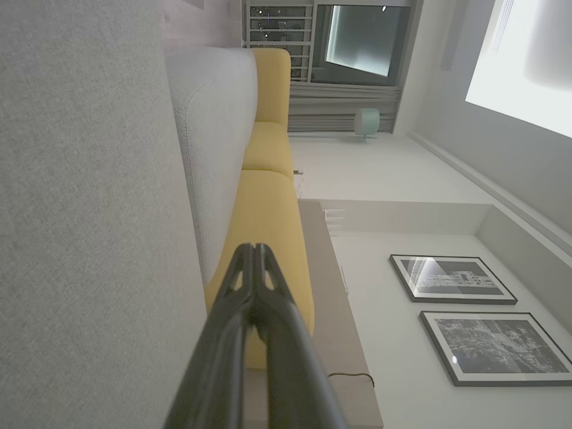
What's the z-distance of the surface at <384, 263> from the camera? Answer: 2.10 m
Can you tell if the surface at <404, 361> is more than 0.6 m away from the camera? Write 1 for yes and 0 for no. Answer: 1
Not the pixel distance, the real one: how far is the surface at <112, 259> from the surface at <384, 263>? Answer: 2.07 m
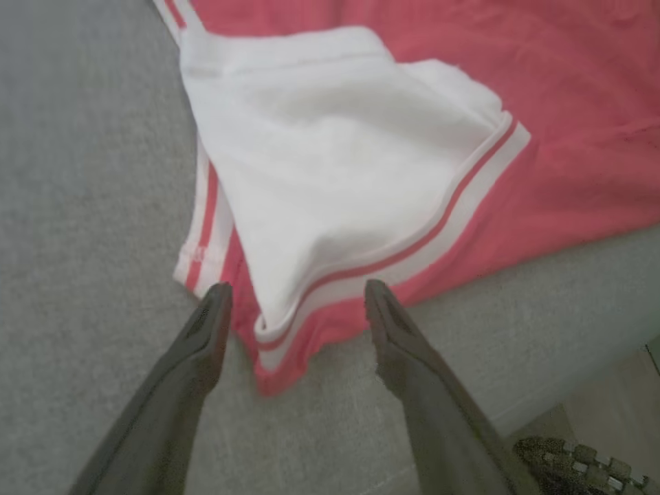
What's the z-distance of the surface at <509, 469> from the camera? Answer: 0.06 m
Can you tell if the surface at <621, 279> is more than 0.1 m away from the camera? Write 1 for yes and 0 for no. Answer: 1
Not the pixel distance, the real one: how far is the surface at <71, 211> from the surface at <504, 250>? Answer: 0.18 m
